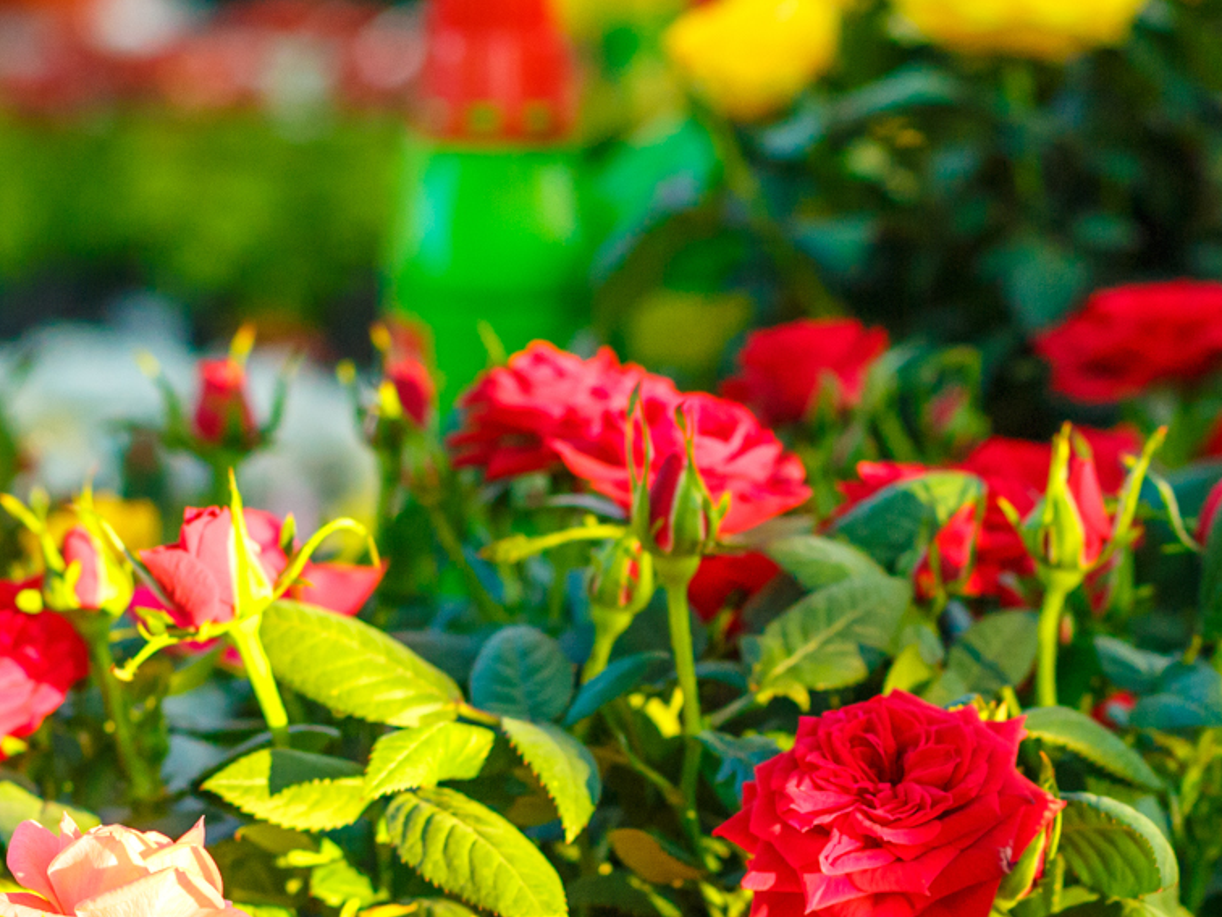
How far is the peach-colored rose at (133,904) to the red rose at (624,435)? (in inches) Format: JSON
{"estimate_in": 5.9}
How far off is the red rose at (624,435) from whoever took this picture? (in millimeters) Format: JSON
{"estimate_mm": 783}
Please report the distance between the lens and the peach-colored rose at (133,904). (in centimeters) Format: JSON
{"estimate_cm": 69.7}
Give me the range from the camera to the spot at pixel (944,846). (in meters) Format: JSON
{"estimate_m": 0.703}
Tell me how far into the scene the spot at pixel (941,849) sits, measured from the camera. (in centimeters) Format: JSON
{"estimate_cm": 70.3}
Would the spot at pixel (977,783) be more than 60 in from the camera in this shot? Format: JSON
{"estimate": false}
